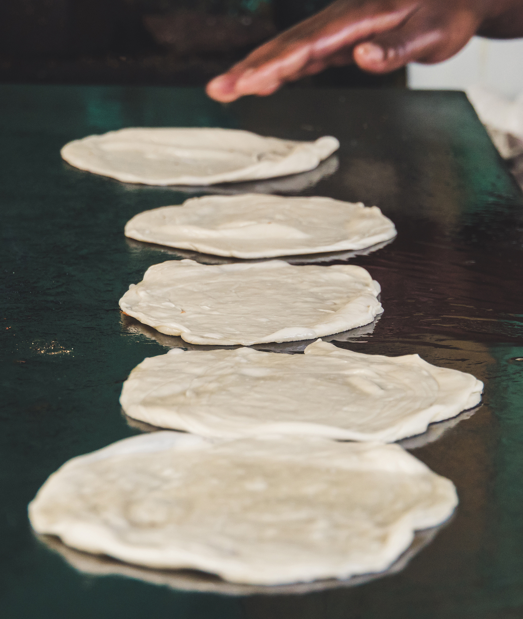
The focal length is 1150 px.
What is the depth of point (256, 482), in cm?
53.1
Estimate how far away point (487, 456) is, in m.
0.566
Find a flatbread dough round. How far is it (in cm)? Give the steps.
Location: (243, 505)
Endpoints: (32, 502), (453, 505)
Span in the image = √((453 − 32)² + (505 − 502)²) = 421 px
Real span ≈ 19.0 cm
Distance = focal length × real span / span in the image = 1150 × 19.0 / 421 = 51.9 cm
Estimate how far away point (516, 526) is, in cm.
51.5
